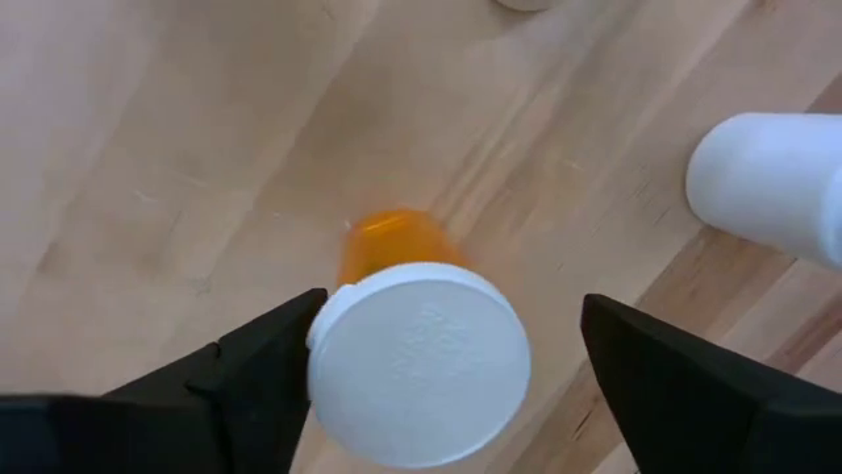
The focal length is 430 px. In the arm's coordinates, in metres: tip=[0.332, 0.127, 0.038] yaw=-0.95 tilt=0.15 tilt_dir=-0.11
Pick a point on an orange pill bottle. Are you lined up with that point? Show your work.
Orange pill bottle: pixel (420, 356)
Where the gripper would land: (463, 315)
Error right in the image ~ -0.013 m
Error up in the image ~ 0.003 m
Image right, in the arm's axes = (cos(yaw), sin(yaw)) = (cos(-0.95), sin(-0.95)) = (0.582, -0.813)
Image up, in the arm's axes = (-sin(yaw), cos(yaw)) = (0.813, 0.582)
Move = error right * image right + error up * image up = -0.013 * (0.582, -0.813) + 0.003 * (0.813, 0.582) = (-0.005, 0.012) m
New position = tip + move = (0.332, 0.127) + (-0.005, 0.012) = (0.327, 0.139) m
Length of the move = sqrt((-0.005)**2 + 0.012**2) = 0.013 m
Lined up (within 0.02 m)? 0.013 < 0.02, so yes
